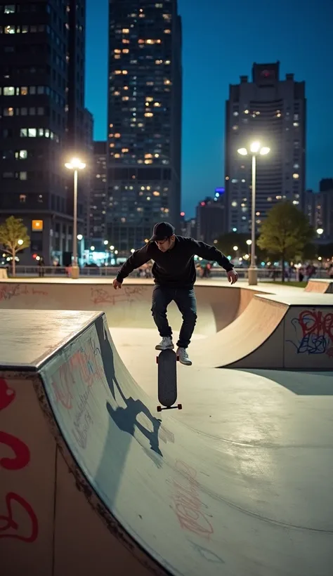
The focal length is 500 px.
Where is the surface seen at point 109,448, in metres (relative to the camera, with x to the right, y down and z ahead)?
(-0.36, 1.03, 3.18)

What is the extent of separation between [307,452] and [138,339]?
364 inches

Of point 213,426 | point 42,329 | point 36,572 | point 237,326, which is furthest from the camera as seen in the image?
point 237,326

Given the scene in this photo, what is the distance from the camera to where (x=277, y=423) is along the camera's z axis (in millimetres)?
5754

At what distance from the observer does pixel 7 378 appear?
2.58m

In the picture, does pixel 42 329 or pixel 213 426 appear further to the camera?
pixel 213 426

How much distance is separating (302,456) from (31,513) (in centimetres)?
299

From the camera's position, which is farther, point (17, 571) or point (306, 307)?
point (306, 307)

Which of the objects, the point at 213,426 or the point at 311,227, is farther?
the point at 311,227

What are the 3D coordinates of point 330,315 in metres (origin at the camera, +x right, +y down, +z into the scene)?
(2.95, 0.49, 8.93)

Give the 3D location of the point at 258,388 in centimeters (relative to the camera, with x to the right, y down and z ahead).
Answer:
(140, 153, 757)

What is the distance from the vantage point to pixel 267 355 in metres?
9.01

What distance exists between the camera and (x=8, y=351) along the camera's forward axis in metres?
3.13

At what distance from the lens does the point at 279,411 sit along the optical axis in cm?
629

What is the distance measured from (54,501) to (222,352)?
826 centimetres

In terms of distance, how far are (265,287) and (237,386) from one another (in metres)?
14.7

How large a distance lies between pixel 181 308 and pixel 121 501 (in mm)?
3195

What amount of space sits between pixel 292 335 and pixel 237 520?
20.0ft

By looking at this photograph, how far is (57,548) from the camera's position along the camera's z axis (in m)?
2.44

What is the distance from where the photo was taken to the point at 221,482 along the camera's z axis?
3936 millimetres

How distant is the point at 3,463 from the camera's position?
2537 millimetres

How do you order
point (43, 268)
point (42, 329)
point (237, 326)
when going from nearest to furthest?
point (42, 329) → point (237, 326) → point (43, 268)

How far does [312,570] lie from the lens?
2.75 meters
